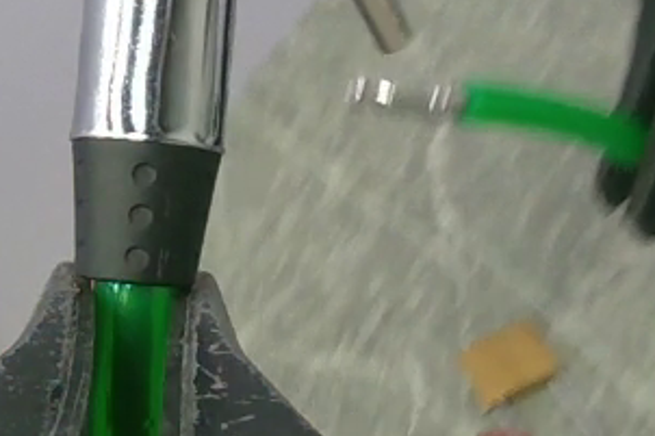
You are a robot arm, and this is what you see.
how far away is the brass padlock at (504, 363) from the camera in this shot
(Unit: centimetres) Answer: The depth is 62.0 centimetres.
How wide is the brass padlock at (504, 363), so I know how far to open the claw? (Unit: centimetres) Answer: Approximately 6.0 centimetres.
